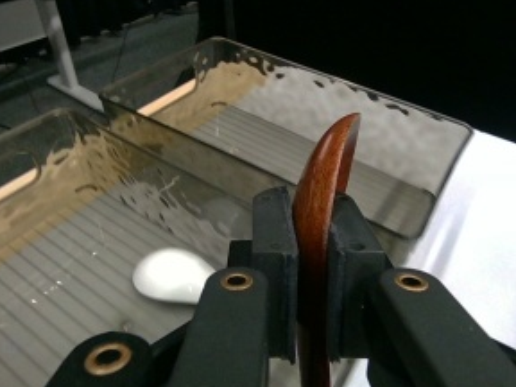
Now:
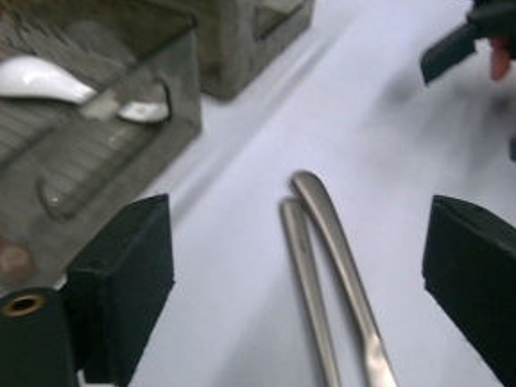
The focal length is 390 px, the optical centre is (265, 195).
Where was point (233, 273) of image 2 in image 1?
out of view
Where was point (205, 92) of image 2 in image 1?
hidden
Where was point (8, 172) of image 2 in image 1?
out of view
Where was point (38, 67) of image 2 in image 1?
[189, 267]
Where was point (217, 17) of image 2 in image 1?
[395, 254]
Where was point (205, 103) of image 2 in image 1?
hidden
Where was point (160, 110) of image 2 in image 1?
hidden
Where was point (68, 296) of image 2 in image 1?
on the gripper
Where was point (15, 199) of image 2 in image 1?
out of view
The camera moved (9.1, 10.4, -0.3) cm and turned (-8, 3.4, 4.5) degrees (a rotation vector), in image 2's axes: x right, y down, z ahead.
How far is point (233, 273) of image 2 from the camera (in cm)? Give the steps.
Match in image 1: out of view, so can't triangulate
Estimated depth ≈ 19.9 cm
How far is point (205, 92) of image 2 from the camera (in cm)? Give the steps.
Match in image 1: hidden, so can't triangulate
Estimated depth ≈ 28.6 cm
